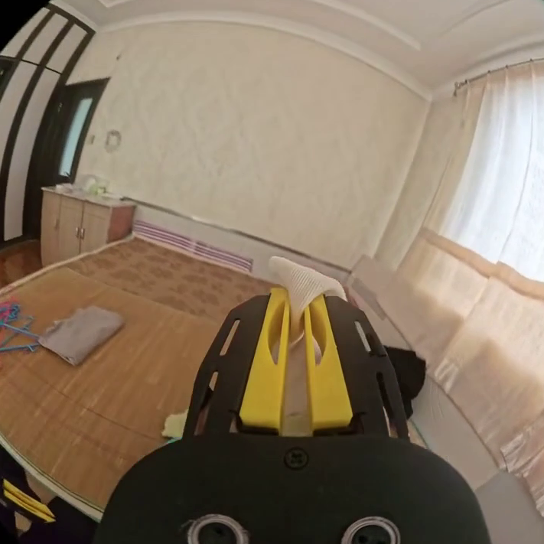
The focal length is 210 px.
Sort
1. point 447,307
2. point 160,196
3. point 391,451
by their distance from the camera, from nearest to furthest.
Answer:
point 391,451, point 447,307, point 160,196

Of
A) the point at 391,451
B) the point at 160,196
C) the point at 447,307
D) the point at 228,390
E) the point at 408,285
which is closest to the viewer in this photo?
the point at 391,451

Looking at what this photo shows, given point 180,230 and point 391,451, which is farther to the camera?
point 180,230

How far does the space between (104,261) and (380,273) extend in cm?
251.4

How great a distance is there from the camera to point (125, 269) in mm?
1500

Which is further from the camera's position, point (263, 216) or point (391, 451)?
point (263, 216)

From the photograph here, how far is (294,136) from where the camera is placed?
205.0cm

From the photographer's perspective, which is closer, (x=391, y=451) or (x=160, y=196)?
(x=391, y=451)

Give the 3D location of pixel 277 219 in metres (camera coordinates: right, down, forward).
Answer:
(0.051, -0.558, 2.290)

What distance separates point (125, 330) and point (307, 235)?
1938mm

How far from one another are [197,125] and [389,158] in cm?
216.6

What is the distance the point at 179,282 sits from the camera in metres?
1.64

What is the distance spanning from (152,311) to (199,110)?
6.898 ft

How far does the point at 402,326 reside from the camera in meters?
1.41

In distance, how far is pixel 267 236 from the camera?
2.33 metres

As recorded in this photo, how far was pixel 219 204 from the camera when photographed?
2208 millimetres

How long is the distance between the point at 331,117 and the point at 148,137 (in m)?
2.02

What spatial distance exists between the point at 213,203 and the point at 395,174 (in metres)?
2.10

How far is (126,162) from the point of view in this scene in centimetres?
201.4

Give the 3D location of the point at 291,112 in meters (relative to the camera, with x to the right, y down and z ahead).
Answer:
(0.165, -1.721, 1.976)

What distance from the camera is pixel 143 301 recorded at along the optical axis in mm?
1222

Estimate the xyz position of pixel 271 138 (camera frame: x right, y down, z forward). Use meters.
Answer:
(-0.034, -1.405, 2.049)

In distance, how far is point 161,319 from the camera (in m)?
1.14
